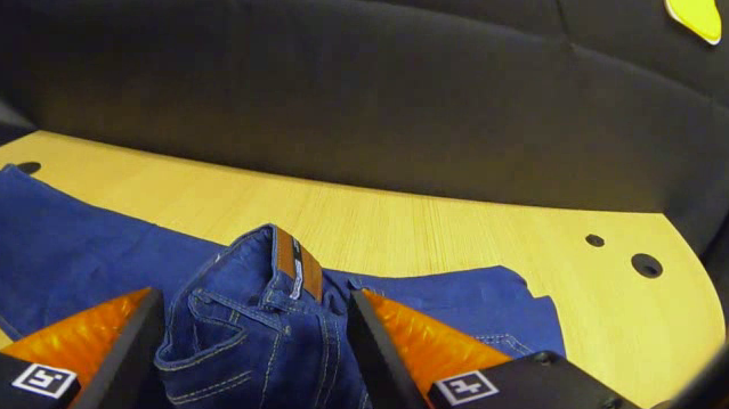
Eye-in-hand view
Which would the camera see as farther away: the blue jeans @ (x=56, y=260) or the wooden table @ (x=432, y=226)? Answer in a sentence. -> The wooden table is further away.
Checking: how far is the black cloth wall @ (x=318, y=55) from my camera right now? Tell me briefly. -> About 336 millimeters from the camera.
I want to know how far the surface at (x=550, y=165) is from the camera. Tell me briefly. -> 415 millimeters, roughly.
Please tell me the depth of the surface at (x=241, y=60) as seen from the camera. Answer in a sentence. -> It's about 344 millimeters away.
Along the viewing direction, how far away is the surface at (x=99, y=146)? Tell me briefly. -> Looks like 484 millimeters.
